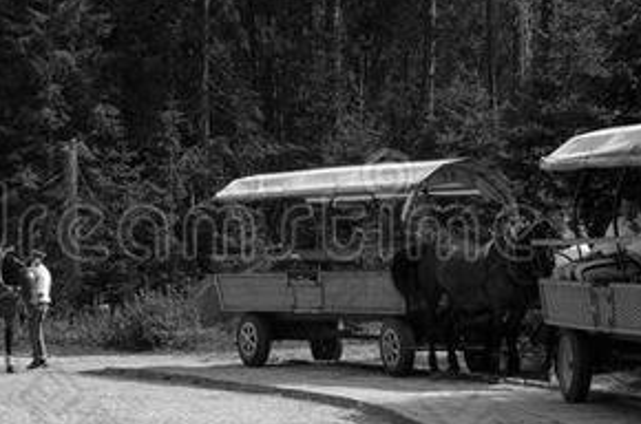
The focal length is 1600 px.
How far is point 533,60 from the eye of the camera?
31.7 metres

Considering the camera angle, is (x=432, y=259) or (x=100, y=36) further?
(x=100, y=36)

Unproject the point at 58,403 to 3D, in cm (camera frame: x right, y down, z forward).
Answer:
(-338, 247, 2054)

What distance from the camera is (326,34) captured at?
50.7 metres

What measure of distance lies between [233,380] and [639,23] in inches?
309

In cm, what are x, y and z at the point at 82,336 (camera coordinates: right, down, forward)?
(-501, 263, 3360)

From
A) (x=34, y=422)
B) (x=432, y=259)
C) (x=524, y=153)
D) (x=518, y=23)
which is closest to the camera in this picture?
(x=34, y=422)

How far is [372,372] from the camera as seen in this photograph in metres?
23.9

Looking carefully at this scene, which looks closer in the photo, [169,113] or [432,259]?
[432,259]

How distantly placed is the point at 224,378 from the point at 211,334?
29.0ft

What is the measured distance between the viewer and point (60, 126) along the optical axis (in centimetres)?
4391

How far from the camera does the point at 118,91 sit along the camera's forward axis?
48164mm

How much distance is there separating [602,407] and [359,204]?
781 centimetres

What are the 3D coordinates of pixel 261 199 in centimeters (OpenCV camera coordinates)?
(-93, -19, 2525)

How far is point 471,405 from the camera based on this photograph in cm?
1801

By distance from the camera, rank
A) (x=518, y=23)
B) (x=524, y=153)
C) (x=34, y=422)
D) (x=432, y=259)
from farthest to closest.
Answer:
1. (x=518, y=23)
2. (x=524, y=153)
3. (x=432, y=259)
4. (x=34, y=422)

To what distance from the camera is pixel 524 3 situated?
126 ft

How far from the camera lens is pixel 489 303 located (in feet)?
70.5

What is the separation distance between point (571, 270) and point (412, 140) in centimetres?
2629

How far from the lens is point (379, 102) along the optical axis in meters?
52.7

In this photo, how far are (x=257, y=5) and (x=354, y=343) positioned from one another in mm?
23396

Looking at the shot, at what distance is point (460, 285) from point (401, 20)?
31088 mm

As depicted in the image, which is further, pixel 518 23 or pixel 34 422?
pixel 518 23
